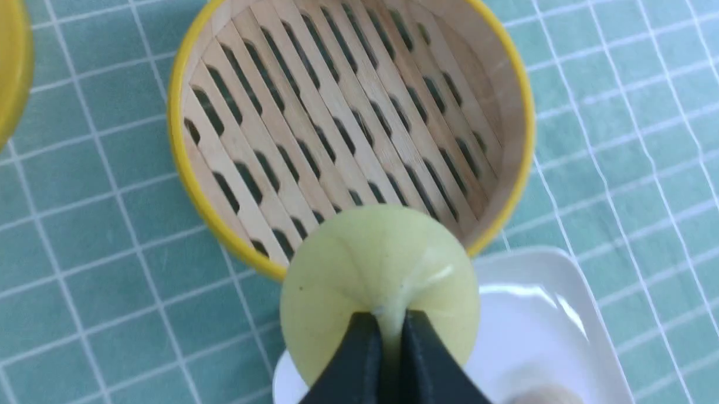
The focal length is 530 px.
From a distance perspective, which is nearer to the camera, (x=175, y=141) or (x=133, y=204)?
(x=175, y=141)

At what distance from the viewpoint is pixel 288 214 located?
0.32 metres

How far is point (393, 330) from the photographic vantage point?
0.351 feet

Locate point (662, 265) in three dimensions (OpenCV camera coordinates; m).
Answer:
(0.239, 0.051, 0.418)

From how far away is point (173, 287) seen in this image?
12.94 inches

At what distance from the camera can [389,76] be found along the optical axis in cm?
34.2

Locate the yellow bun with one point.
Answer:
(379, 263)

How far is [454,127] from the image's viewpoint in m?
0.34

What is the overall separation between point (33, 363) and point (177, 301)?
0.09 m

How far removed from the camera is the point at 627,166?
42.4cm

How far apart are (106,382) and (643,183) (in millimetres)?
412

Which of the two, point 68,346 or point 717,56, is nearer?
point 68,346

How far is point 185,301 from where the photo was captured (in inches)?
12.97

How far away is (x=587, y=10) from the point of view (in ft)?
1.44

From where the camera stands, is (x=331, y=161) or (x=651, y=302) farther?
(x=651, y=302)

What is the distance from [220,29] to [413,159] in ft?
0.47

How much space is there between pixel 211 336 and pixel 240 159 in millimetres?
112

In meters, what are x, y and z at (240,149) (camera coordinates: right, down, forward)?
(-0.072, -0.031, 0.321)
